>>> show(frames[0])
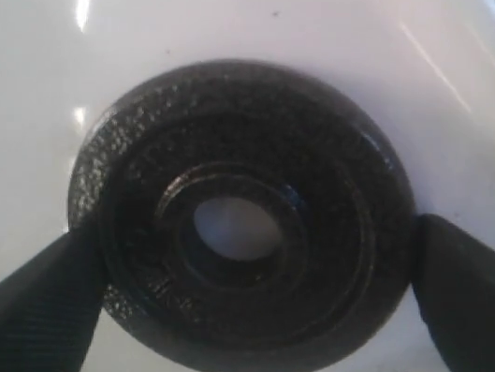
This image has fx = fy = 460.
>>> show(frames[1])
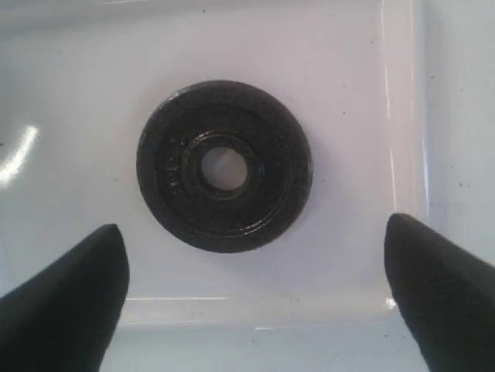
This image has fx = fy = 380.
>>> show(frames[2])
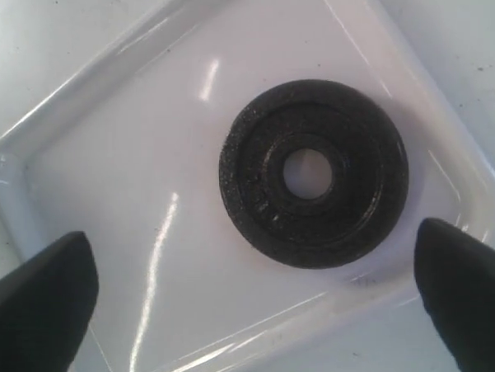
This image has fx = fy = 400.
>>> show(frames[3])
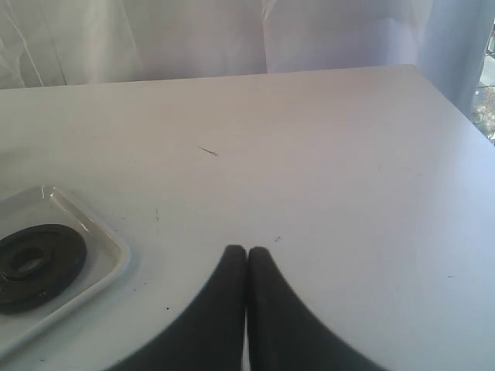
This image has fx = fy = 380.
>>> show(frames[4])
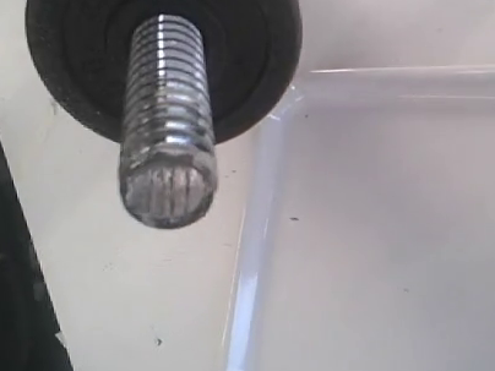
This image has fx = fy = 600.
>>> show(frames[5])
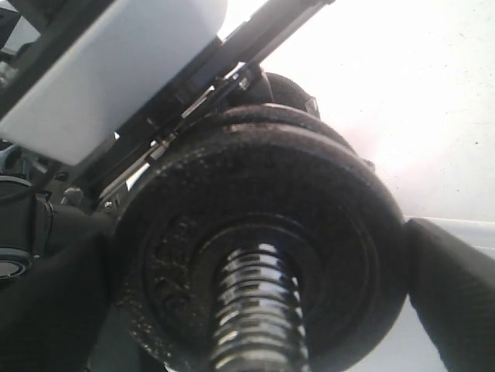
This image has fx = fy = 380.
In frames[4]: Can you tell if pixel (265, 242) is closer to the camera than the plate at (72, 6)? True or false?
false
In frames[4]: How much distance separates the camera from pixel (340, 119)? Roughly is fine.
33cm
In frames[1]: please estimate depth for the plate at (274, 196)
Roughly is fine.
20cm
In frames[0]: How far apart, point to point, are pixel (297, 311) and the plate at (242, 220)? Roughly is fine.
3cm
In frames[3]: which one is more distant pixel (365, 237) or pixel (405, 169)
pixel (405, 169)
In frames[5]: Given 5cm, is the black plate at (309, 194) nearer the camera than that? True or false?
false
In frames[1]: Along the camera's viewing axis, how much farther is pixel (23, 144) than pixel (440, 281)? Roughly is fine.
14cm
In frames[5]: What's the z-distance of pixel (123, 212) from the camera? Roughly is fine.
10cm
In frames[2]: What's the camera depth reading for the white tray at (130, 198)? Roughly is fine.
25cm
